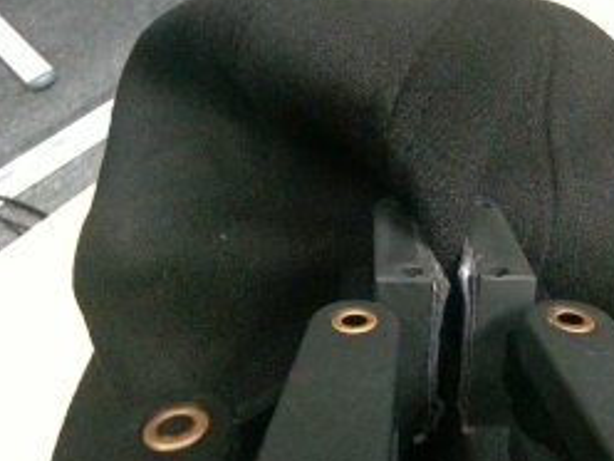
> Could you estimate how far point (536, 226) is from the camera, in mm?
109 mm.
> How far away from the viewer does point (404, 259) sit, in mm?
87 mm.
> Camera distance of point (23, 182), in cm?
About 127.7 cm from the camera.
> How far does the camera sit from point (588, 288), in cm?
10.9 cm, roughly.
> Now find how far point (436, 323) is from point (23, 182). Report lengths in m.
Estimated: 1.359 m.
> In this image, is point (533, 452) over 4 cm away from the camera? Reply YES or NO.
YES.
